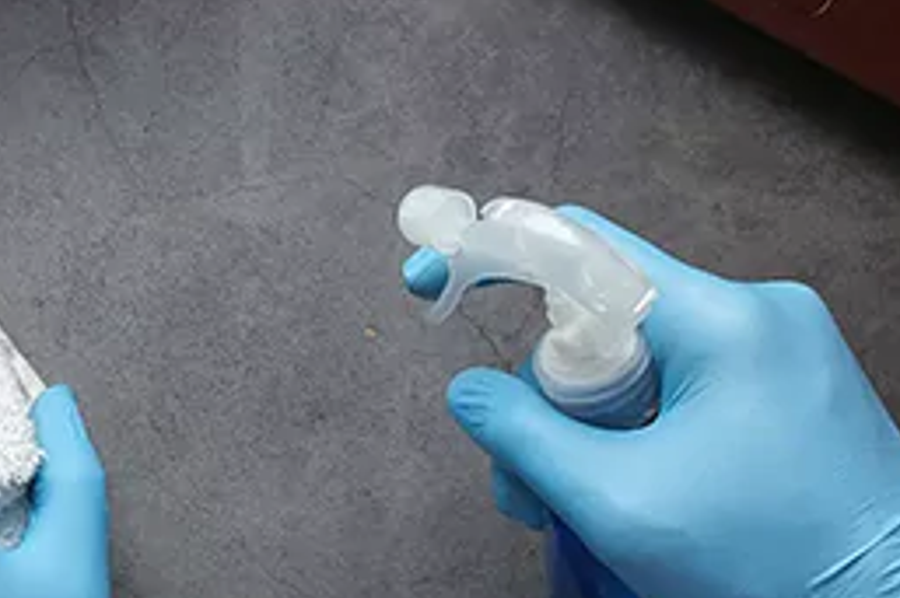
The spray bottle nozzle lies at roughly 76.2cm from the camera.
